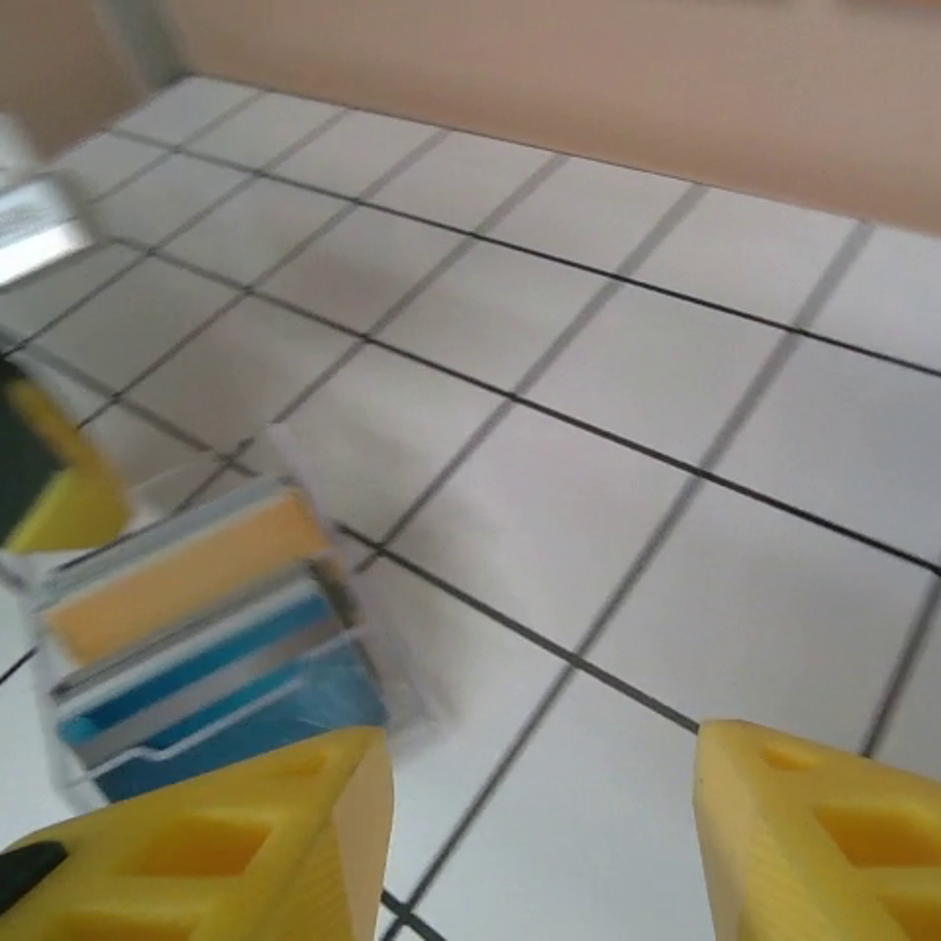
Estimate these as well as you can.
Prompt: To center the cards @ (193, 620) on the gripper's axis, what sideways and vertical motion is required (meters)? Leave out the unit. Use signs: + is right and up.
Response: [-0.110, -0.080]

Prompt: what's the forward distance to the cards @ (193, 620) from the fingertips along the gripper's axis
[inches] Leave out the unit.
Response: 5.3

